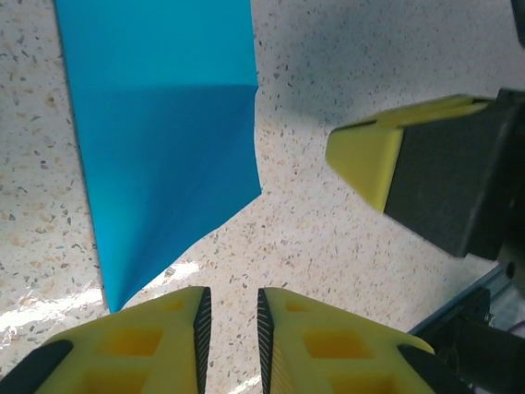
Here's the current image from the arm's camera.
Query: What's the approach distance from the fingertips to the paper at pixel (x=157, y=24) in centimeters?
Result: 11 cm forward.
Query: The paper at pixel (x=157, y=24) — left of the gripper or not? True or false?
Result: true
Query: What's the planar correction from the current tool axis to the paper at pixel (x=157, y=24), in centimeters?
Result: 4 cm left and 6 cm up.
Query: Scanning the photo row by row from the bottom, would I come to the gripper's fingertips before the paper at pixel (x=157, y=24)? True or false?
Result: True.
